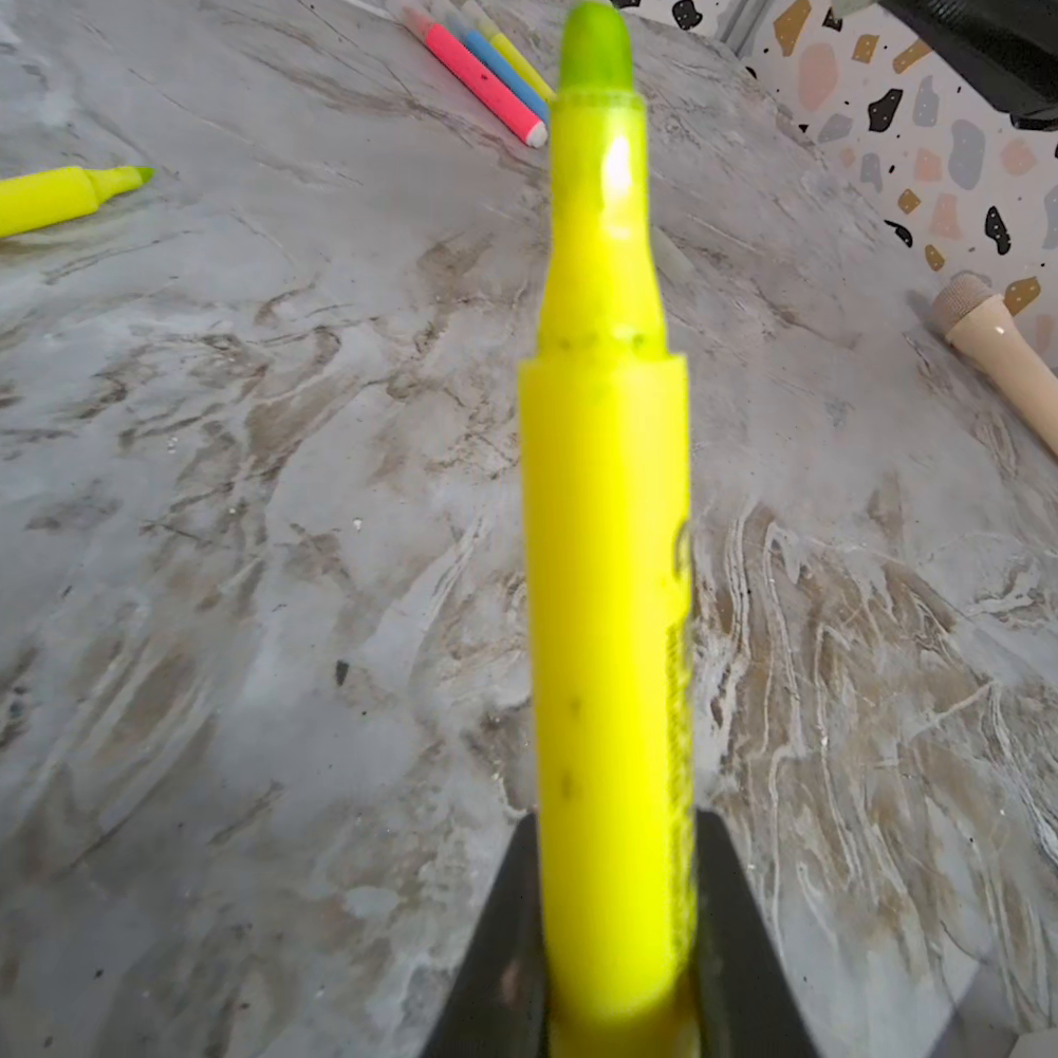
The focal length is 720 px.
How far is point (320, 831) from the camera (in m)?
0.181
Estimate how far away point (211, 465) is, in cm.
22.3
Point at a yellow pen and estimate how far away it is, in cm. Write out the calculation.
Position in the image: (598, 382)
Opposite edges: (526, 534), (685, 528)
Apparent size = sqrt((685 - 526)**2 + (534 - 528)**2) = 159 px
Physical size ~ 1.3 cm
Distance from the camera = focal length * physical size / apparent size = 720 * 1.3 / 159 = 5.9 cm
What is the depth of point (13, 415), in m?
0.204
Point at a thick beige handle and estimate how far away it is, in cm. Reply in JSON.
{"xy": [986, 337], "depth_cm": 54.8}
